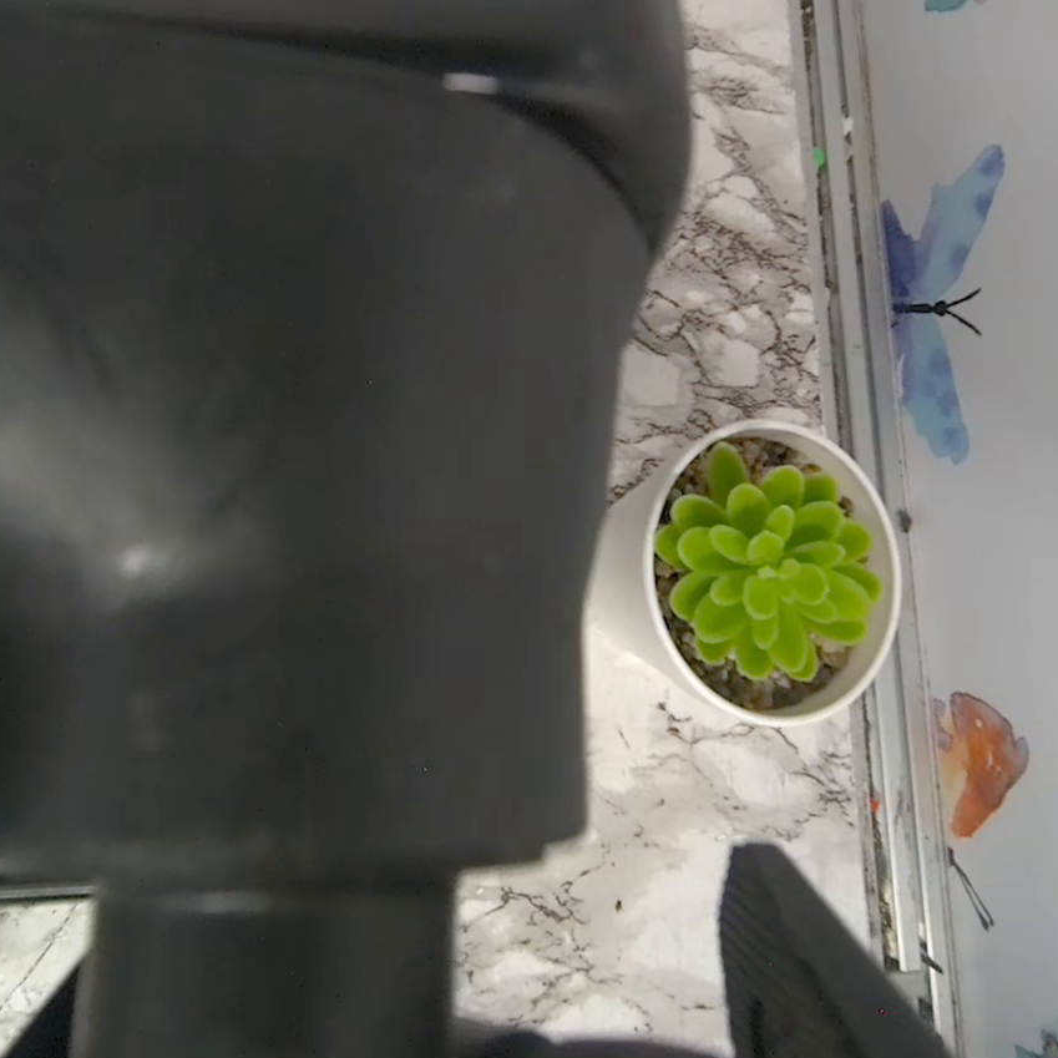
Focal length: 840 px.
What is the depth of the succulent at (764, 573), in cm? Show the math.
Actual span ~ 5.7 cm
Edge pixels: (734, 663), (801, 470)
Span in pixels = sqrt((801 - 734)**2 + (663 - 470)**2) = 204 px
Depth = focal length * actual span / span in pixels = 840 * 5.7 / 204 = 23.5 cm
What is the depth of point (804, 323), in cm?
39.1
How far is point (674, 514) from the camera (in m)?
0.256
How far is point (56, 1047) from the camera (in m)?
0.066
